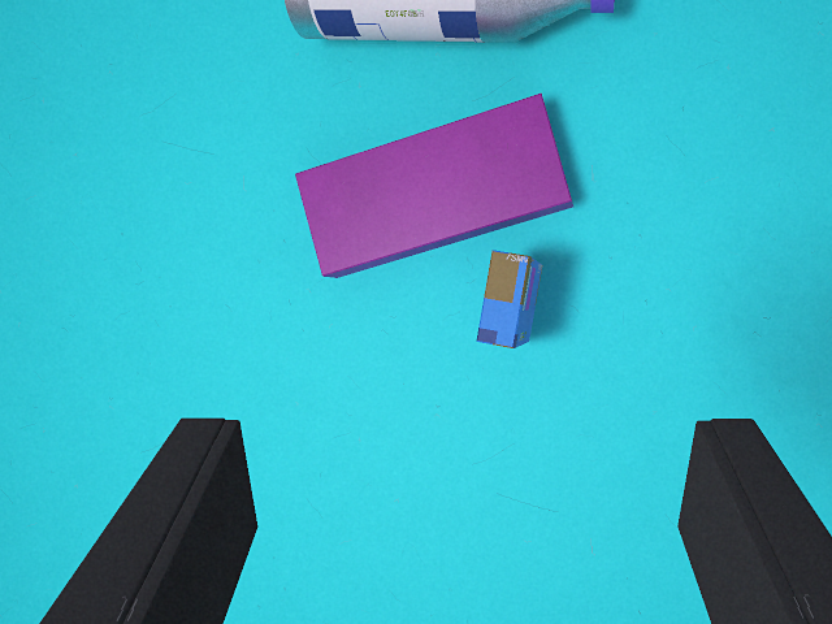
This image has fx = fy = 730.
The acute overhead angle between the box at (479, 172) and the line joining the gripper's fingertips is 16°.
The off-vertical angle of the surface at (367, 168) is 90°.
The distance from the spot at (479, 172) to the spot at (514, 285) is 3.7 in.
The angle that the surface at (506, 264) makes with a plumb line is 90°.
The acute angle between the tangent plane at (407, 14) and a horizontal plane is 54°.
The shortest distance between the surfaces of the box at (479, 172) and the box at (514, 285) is 0.8 in.
